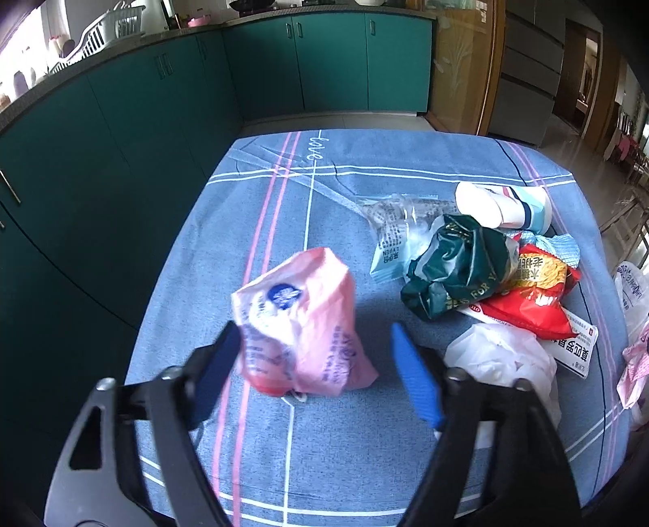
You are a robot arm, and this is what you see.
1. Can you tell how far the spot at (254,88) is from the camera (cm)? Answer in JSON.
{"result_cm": 130.4}
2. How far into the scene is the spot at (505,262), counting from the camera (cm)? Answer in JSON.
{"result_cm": 10.0}
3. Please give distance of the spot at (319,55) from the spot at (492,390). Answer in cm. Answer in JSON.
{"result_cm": 167.2}
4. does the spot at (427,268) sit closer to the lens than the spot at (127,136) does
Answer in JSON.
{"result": true}
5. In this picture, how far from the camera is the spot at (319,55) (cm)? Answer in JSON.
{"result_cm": 113.0}
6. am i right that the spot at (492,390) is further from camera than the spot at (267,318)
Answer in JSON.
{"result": false}
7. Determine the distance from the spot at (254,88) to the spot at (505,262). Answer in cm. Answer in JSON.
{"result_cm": 171.1}
